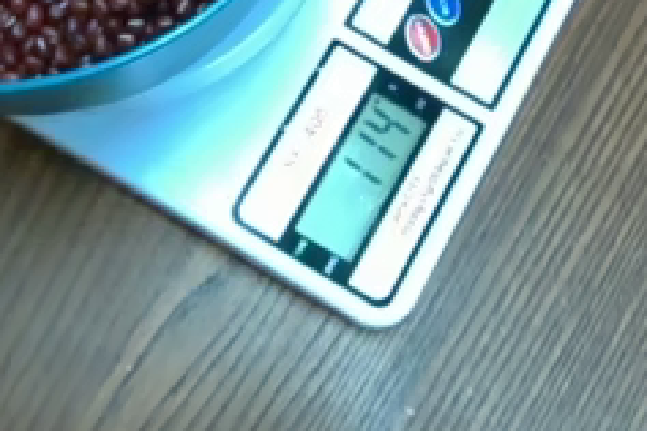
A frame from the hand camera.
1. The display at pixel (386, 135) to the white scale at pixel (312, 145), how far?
Roughly 2.4 centimetres.
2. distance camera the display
Roughly 28.0 centimetres.
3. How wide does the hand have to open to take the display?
Roughly 2.0 centimetres.
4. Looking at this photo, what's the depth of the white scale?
Roughly 27.7 centimetres.
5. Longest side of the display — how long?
Roughly 5.1 centimetres.
